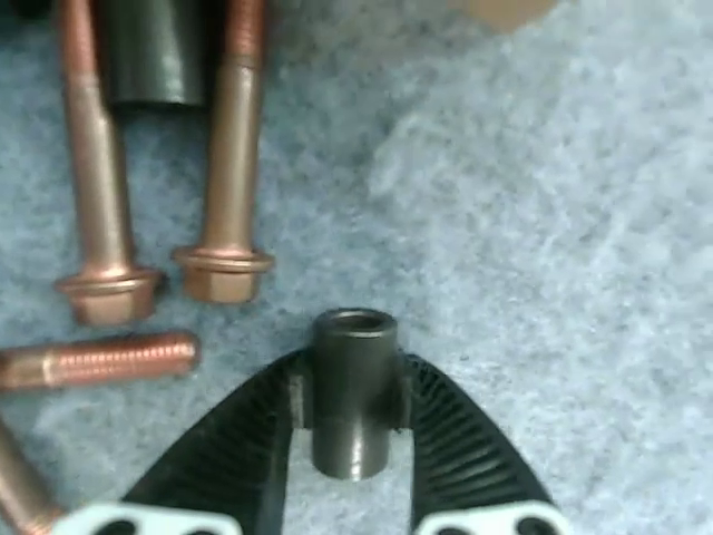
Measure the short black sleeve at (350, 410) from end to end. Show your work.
Physical size ≈ 3.7 cm
Opposite edges: (350, 308), (350, 479)
Size in the image = 479 − 308 = 171 px
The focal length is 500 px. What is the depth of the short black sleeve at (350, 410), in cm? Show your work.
Distance = focal length × physical size ÷ size in the image = 500 × 3.7 ÷ 171 = 10.8 cm
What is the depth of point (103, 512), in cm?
7.0
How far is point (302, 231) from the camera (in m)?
0.113
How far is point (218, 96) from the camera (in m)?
0.098
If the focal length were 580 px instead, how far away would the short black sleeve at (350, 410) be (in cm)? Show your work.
Distance = focal length × physical size ÷ size in the image = 580 × 3.7 ÷ 171 = 12.5 cm
